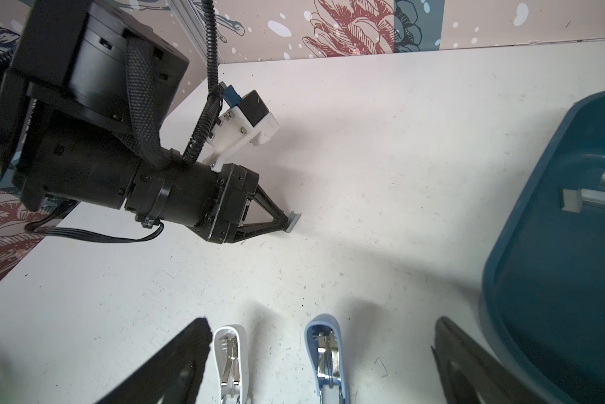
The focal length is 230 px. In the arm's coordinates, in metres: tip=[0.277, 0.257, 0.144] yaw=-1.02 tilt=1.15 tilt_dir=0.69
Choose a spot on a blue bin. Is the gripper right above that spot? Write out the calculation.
Blue bin: at (563, 302)
Going straight down, the gripper lands at: (364, 357)
Error right in the image ≈ 0.159 m
Error up in the image ≈ 0.028 m
Image right, in the arm's axes = (cos(yaw), sin(yaw)) = (cos(-1.02), sin(-1.02)) = (0.523, -0.852)
Image up, in the arm's axes = (-sin(yaw), cos(yaw)) = (0.852, 0.523)
Move = error right * image right + error up * image up = 0.159 * (0.523, -0.852) + 0.028 * (0.852, 0.523) = (0.107, -0.121) m
Goal = tip + move = (0.277, 0.257) + (0.107, -0.121) = (0.384, 0.136) m
Length of the move = sqrt(0.107^2 + (-0.121)^2) = 0.162 m
Lined up (within 0.02 m)? 0.162 >= 0.02, so no
